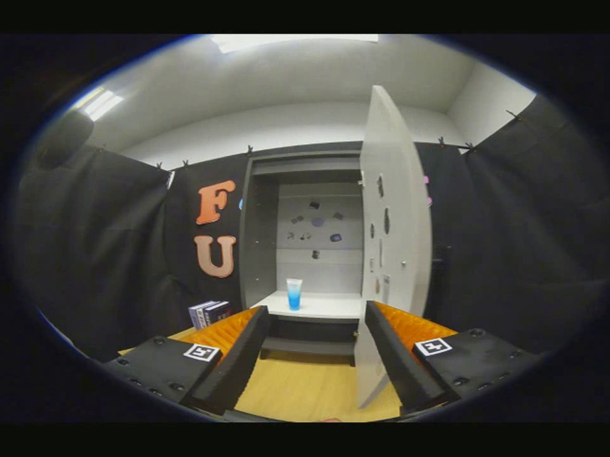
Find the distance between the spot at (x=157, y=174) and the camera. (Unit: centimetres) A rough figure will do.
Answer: 135 cm.
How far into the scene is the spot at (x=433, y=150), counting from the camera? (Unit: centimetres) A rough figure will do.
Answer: Roughly 102 cm.
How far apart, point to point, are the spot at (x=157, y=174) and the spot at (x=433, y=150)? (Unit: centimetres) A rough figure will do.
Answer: Approximately 203 cm.
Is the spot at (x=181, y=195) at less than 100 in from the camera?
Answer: yes
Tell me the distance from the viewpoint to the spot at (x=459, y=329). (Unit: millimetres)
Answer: Close to 808 mm.
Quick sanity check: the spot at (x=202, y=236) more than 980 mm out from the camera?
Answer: yes
